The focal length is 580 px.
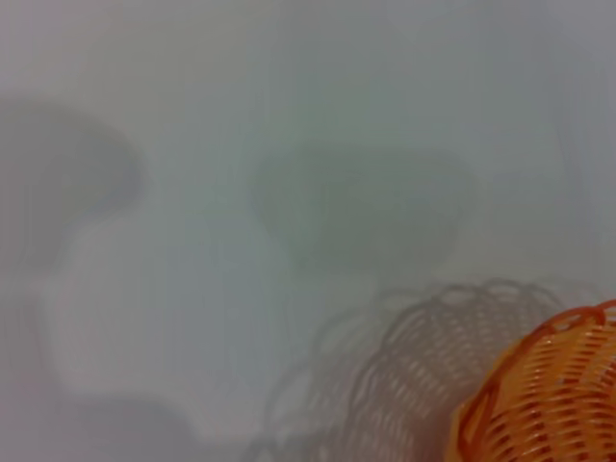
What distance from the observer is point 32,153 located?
17.1 cm

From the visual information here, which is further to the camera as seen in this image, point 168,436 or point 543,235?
point 543,235

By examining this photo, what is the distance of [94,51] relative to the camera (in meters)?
0.188

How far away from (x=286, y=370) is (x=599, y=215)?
0.225 meters

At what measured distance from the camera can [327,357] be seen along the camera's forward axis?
212mm

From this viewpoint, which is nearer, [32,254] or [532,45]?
[32,254]

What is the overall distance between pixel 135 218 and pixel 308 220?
0.066 meters

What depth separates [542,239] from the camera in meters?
0.300

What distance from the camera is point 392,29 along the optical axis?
0.270m

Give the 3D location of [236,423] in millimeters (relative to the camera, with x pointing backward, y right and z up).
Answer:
(-187, -21, -60)

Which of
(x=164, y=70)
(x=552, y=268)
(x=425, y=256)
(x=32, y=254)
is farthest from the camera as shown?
(x=552, y=268)

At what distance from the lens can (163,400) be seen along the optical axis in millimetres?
176

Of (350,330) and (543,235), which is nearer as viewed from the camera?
(350,330)

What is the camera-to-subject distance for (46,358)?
161 millimetres

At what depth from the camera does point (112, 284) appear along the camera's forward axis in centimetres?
17.5

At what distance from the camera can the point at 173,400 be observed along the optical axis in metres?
0.177

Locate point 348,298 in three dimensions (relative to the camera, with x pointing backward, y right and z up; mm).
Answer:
(-223, 18, -25)

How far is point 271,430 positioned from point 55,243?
0.090 metres

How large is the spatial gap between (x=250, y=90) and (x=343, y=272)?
0.077 m

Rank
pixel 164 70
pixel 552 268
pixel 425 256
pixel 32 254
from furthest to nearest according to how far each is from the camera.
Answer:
1. pixel 552 268
2. pixel 425 256
3. pixel 164 70
4. pixel 32 254

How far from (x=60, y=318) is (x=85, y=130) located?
5.7cm

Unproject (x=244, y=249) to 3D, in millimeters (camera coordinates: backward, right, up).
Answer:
(-202, -20, -6)

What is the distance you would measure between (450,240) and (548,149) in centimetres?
10.0
